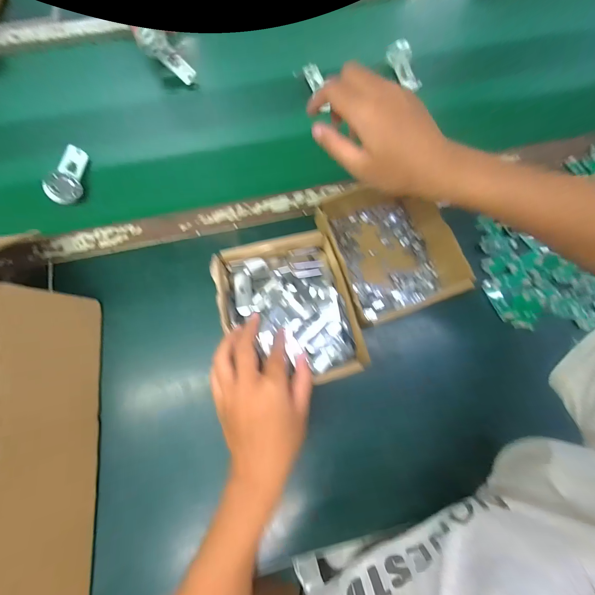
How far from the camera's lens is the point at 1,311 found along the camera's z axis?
0.258 meters

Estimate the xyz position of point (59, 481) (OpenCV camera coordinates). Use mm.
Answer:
(-250, 193, 289)

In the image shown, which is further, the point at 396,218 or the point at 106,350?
the point at 396,218

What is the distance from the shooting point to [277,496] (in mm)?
239

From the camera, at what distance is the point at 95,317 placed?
1.161 feet

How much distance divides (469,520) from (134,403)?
1.195 ft

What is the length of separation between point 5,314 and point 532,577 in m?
0.467

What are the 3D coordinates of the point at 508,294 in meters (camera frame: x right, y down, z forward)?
(0.282, -0.004, 0.368)

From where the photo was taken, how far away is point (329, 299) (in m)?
0.339

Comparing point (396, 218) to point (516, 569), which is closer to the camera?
point (516, 569)

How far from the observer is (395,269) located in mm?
371

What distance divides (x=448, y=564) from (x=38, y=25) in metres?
0.953

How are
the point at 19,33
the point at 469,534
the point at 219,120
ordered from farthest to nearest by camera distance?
the point at 219,120
the point at 19,33
the point at 469,534

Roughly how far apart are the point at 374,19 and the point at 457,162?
68.8cm

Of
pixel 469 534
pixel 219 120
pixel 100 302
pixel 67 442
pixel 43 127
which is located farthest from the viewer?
pixel 219 120

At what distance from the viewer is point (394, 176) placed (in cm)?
24.1

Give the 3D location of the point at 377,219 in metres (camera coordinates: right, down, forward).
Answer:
(0.114, -0.111, 0.394)

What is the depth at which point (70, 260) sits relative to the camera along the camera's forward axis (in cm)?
37.2

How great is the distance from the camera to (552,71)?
60.2cm

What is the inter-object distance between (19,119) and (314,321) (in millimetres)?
828

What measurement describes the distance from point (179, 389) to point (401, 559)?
28.4 cm

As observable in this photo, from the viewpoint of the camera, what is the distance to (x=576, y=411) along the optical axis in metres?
0.268

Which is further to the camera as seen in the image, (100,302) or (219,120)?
(219,120)
